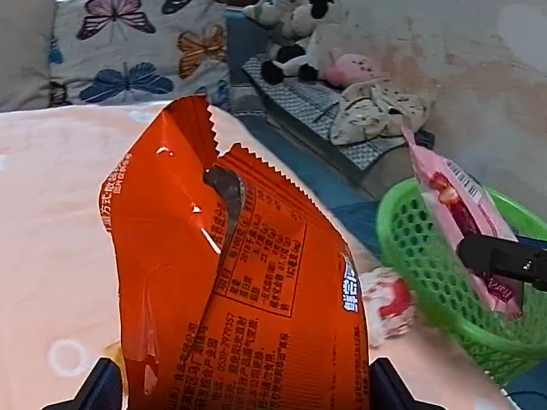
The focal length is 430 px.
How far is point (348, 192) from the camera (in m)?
1.128
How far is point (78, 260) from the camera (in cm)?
31.4
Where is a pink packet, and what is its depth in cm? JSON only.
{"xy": [463, 208], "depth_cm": 20.3}
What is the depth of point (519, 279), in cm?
18.2
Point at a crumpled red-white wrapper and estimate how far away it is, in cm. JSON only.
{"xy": [391, 301], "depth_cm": 28.5}
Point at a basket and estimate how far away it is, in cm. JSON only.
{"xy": [436, 256], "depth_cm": 53.6}
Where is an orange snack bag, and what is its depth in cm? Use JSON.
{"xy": [242, 332], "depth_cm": 10.3}
